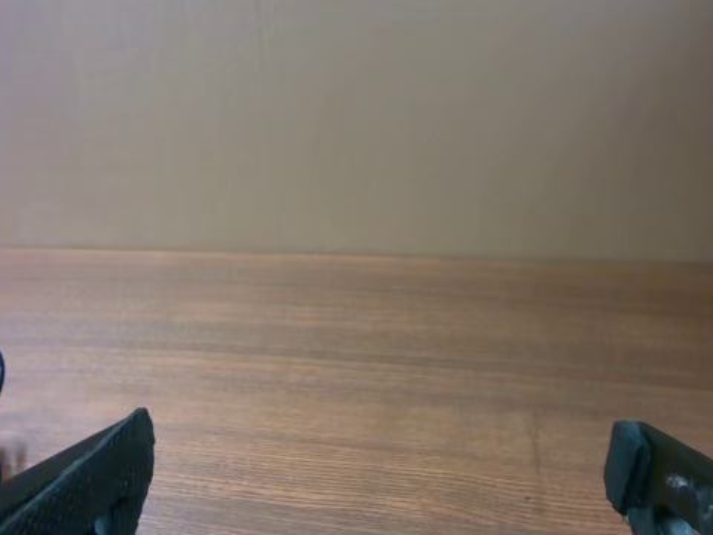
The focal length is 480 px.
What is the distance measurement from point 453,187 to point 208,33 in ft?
1.104

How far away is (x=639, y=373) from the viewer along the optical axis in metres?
0.392

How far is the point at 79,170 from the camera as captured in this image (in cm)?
66.7

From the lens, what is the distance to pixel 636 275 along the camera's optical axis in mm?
548

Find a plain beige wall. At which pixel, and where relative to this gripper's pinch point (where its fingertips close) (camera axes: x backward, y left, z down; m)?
(392,119), offset (-0.469, -0.037, -0.208)

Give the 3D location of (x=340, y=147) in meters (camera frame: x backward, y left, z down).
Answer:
(-0.589, 0.018, -0.146)

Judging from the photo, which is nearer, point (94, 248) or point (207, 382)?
point (207, 382)

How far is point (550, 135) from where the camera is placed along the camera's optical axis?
54.0cm

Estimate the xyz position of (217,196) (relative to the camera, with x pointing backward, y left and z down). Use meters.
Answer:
(-0.646, 0.181, -0.093)

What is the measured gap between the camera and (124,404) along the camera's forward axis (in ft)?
1.309

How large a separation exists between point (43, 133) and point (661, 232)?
0.799 m

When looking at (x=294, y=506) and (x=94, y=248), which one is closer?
(x=294, y=506)

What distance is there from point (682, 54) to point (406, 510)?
52.3cm

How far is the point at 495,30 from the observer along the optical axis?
1.656 feet

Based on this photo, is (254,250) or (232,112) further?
(254,250)

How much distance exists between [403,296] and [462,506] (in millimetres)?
268

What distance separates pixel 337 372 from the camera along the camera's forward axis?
0.420 metres

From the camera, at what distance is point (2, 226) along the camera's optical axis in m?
0.730
